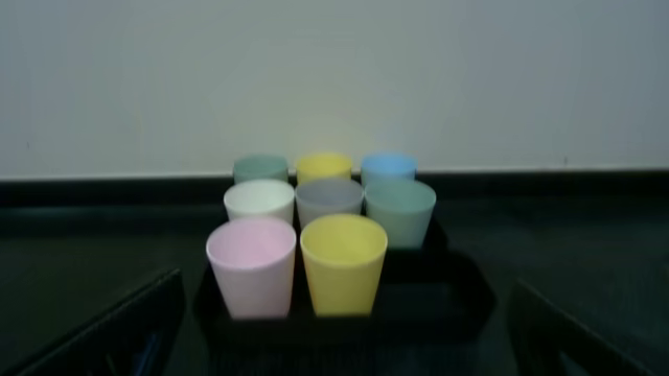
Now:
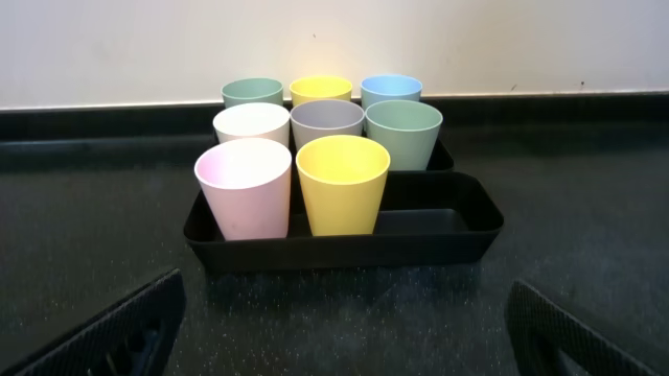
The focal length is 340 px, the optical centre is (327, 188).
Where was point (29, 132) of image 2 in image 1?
[48, 199]
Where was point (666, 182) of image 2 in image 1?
[653, 258]
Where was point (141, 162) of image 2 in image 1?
[151, 231]
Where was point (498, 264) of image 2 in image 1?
[494, 344]
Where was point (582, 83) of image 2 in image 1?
[566, 159]
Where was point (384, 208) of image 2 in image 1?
[382, 284]
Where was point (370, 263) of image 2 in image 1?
[370, 342]
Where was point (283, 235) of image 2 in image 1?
[286, 312]
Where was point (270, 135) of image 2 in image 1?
[276, 212]
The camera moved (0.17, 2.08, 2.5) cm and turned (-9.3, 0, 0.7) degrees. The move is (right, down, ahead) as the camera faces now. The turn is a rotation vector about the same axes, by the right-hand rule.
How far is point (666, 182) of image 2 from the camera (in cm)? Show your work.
In image 1: (653, 258)
Lens distortion: small
Without the rotation = (653, 258) rotated by (9.3, 0, -0.7) degrees = (647, 198)
Disparity in x = 647 - 666 = -19 px
Pixels from centre = 647 - 327 = 320 px
Depth = (focal length * move right - pixels from centre * move ahead) / disparity = (340 * 0.17 - 320 * 2.5) / (-19) = (57.8 - 800) / (-19) = -742.2 / (-19) = 39.1 cm
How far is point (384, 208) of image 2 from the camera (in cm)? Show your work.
In image 1: (382, 284)
Lens distortion: small
Without the rotation = (382, 284) rotated by (9.3, 0, -0.7) degrees = (381, 226)
Disparity in y = 226 - 208 = 18 px
Pixels from centre = 226 - 188 = 38 px
Depth = (focal length * move down - pixels from centre * move ahead) / disparity = (340 * 2.08 - 38 * 2.5) / 18 = (707.2 - 95) / 18 = 612.2 / 18 = 34.0 cm
